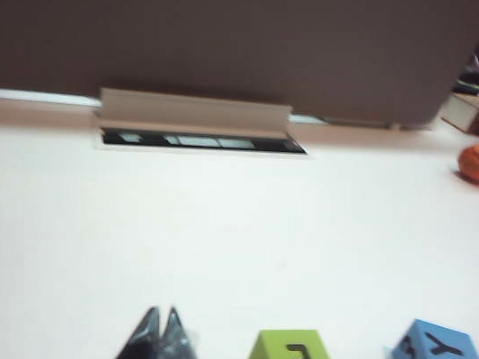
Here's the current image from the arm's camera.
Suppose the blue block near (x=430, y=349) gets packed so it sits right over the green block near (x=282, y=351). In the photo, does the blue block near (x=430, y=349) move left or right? left
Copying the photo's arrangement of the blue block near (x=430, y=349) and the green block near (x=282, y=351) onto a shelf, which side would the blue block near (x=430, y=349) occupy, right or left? right
